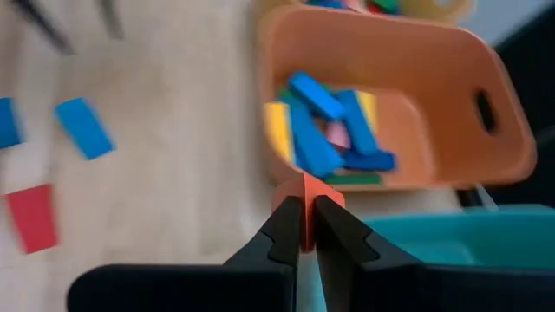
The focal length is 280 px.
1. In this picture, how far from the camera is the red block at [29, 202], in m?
0.271 m
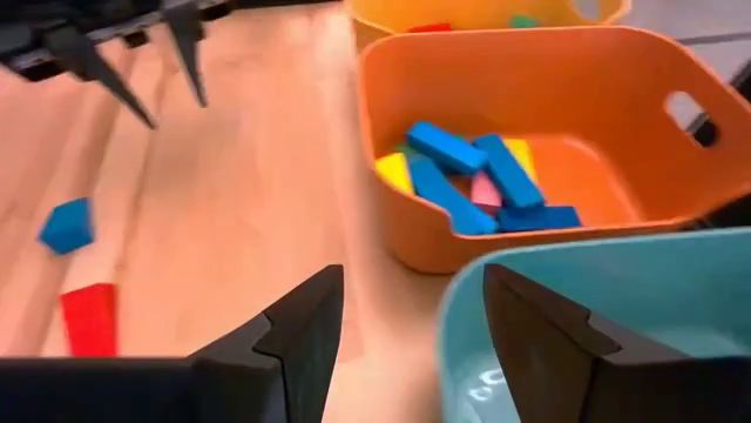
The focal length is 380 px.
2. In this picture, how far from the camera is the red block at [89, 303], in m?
0.283 m
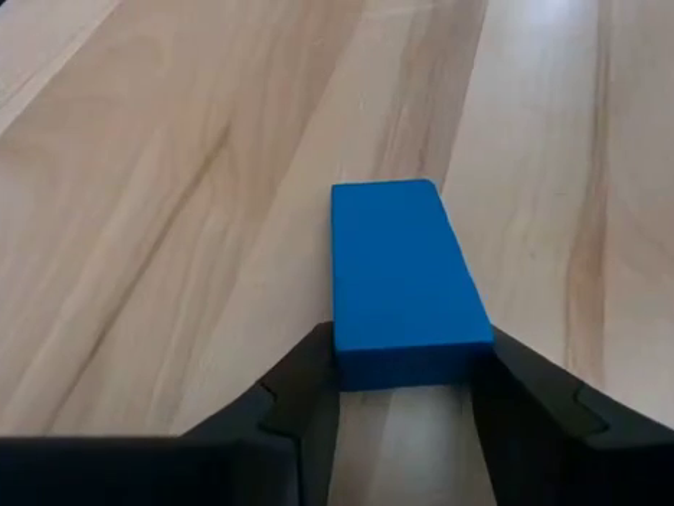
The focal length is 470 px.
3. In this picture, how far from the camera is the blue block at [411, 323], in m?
0.091 m
